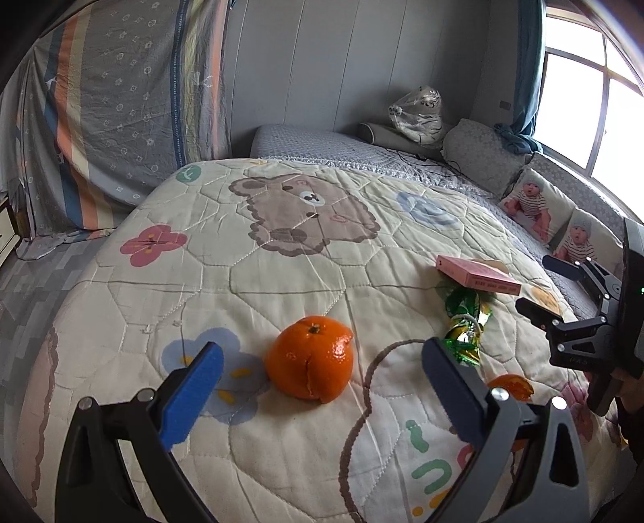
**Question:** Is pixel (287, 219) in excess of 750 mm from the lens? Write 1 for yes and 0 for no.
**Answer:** 0

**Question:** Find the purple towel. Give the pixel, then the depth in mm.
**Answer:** No purple towel in view

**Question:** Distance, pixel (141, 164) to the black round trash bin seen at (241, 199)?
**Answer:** Not in this picture

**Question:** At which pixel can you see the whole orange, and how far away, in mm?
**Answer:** (311, 358), 139 mm

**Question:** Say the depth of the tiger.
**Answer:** Not in the image

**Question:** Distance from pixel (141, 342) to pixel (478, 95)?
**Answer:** 2874 mm

